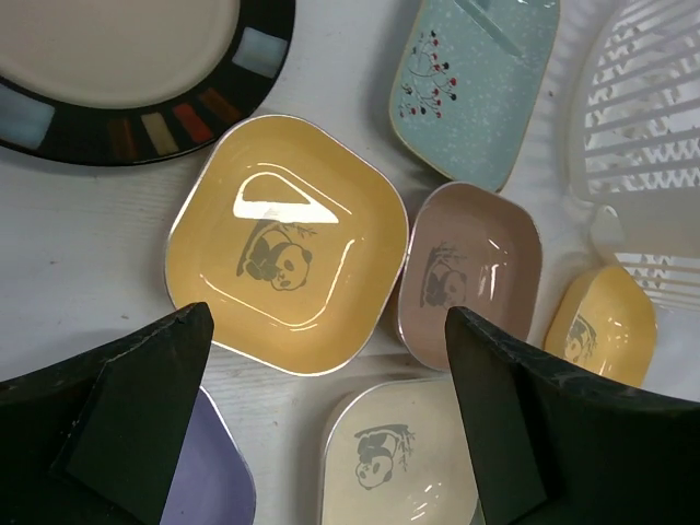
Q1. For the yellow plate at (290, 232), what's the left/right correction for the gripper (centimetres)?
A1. Left 3.1 centimetres.

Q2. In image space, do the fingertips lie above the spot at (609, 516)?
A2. Yes.

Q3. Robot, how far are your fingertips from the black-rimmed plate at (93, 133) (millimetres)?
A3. 165 millimetres.

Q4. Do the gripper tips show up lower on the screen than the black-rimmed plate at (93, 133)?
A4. Yes.

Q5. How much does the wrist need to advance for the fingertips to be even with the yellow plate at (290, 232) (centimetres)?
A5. 12.3 centimetres.

